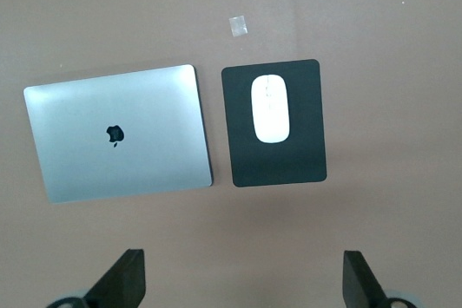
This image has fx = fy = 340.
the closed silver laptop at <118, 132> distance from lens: 57.6 centimeters.
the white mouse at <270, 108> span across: 6.0 centimeters.
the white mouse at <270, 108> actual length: 11.5 centimeters.
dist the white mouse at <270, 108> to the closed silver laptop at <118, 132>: 26.4 centimeters.
